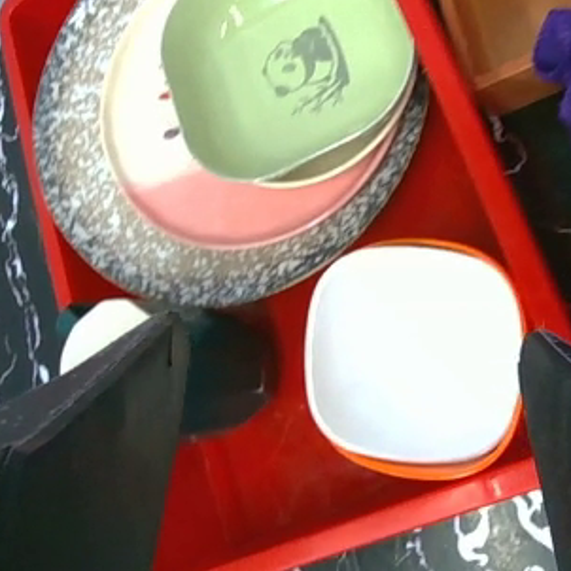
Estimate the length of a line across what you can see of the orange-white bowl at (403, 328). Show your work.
Actual size: about 11.3 cm
Edge pixels: (407, 478), (419, 238)
Size in the image = sqrt((419 - 407)^2 + (478 - 238)^2) = 240 px
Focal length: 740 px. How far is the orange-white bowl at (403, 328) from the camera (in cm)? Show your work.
Depth = focal length * actual size / size in the image = 740 * 11.3 / 240 = 34.8 cm
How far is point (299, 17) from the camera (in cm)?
45.3
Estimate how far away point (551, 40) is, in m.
0.352
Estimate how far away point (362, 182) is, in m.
0.423
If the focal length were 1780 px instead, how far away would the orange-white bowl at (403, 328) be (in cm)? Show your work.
Depth = focal length * actual size / size in the image = 1780 * 11.3 / 240 = 83.8 cm
